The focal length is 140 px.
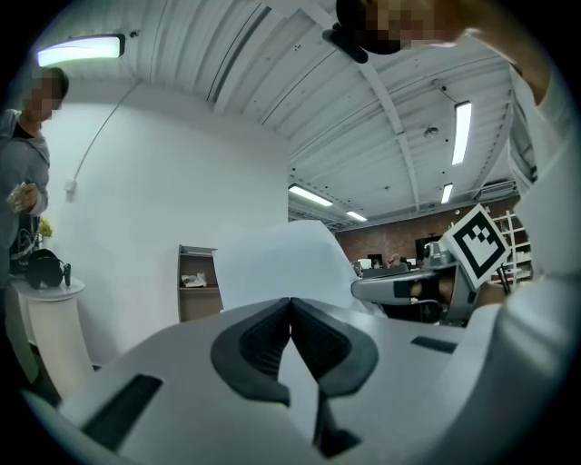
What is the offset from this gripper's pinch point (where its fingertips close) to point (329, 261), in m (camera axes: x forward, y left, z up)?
(0.064, -0.045, 0.015)

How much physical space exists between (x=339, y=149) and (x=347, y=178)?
2.906ft

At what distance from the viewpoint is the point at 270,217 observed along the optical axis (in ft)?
4.418

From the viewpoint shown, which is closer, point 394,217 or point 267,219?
point 267,219

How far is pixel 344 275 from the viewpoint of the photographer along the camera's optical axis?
0.171 metres

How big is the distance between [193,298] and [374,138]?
2.776 metres

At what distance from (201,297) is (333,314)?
109.5 centimetres

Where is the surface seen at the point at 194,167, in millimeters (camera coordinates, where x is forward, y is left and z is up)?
(935, 783, 532)

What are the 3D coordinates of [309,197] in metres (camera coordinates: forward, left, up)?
(2.608, -0.375, 0.673)

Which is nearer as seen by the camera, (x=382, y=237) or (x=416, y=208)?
(x=416, y=208)

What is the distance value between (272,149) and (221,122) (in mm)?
664

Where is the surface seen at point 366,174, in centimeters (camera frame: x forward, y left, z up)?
(247.0, -156.0, 117.0)

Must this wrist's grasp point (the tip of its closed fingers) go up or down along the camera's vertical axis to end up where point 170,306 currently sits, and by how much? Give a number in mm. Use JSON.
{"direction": "down", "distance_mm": 459}

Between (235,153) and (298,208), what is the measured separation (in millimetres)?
2950

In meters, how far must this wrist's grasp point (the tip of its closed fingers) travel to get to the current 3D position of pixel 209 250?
1.015

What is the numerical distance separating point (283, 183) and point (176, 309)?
1.561m

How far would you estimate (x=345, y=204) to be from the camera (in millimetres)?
3965

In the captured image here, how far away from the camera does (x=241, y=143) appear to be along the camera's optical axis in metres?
1.251

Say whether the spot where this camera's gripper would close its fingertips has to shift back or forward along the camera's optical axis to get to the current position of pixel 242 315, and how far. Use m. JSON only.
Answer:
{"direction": "back", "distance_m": 0.035}

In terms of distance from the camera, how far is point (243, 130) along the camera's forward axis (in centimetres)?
128.1

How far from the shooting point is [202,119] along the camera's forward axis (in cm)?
98.4

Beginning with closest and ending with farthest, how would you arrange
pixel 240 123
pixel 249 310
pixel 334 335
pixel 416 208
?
pixel 334 335 < pixel 249 310 < pixel 240 123 < pixel 416 208

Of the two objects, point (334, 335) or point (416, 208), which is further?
point (416, 208)

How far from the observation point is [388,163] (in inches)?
81.30

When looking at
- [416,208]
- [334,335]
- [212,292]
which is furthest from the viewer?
[416,208]

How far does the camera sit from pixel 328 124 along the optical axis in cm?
148.4

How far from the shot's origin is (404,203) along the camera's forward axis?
3583mm
